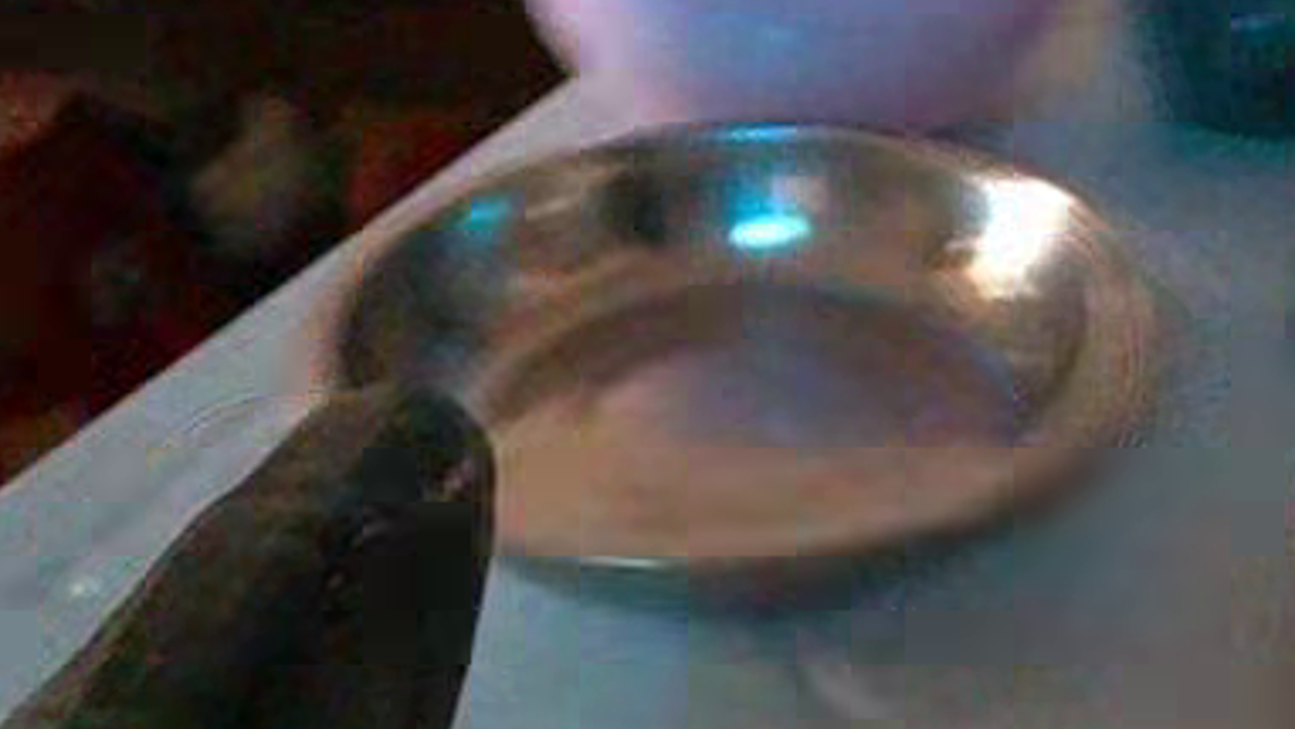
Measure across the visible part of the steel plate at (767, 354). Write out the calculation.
Physical size ≈ 13.5 cm
Edge pixels: (333, 354), (1157, 354)
Size in pixels = 1157 - 333 = 824 px
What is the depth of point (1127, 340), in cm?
22.2
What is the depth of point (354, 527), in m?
0.075
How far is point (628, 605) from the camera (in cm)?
20.3
